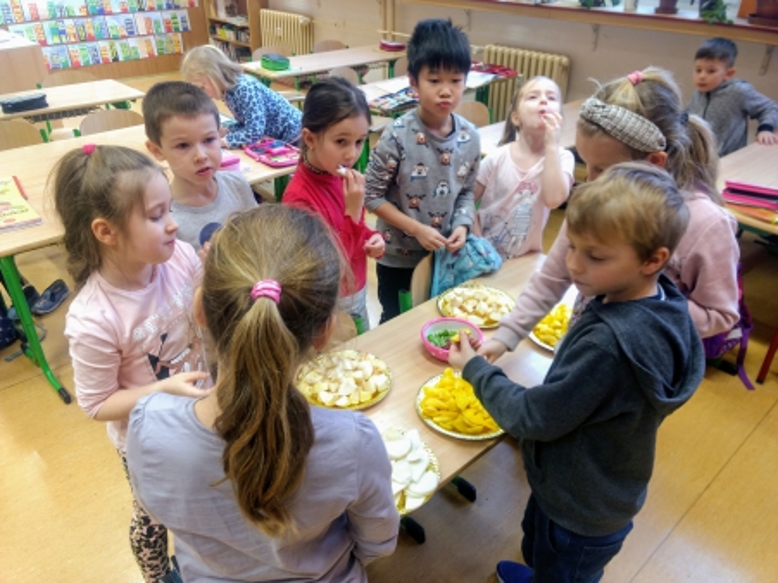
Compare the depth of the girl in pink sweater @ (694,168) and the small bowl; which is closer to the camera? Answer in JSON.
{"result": "girl in pink sweater"}
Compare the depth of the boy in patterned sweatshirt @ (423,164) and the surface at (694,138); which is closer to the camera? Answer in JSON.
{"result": "surface at (694,138)"}
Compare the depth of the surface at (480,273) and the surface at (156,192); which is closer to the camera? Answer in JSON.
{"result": "surface at (156,192)"}
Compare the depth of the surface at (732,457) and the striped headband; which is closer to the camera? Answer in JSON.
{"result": "striped headband"}
